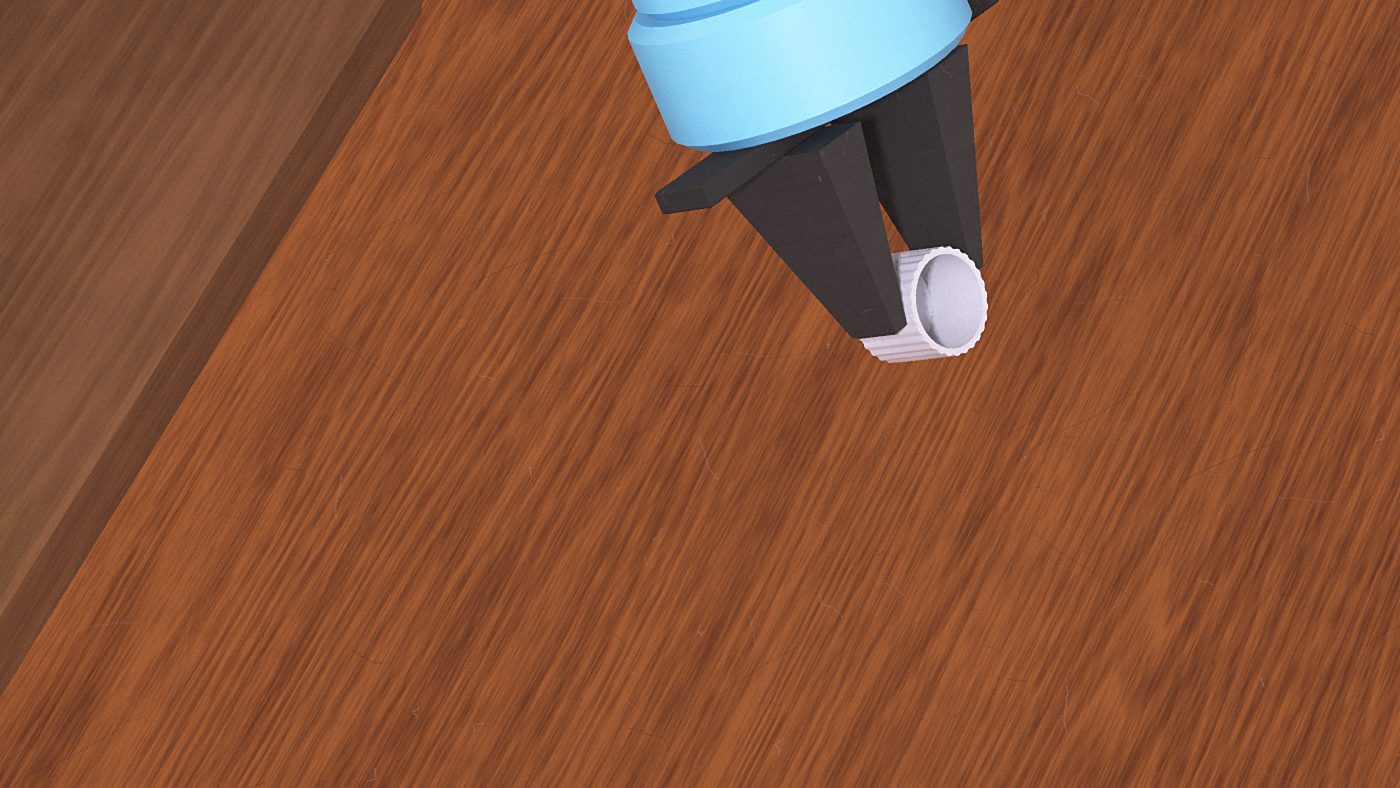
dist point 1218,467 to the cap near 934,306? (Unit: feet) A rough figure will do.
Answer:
The distance is about 4 feet.
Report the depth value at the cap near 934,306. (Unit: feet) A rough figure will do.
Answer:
About 5 feet from the camera.
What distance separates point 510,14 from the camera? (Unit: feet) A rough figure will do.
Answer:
The depth is 9 feet.
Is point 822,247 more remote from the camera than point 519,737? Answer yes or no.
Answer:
no
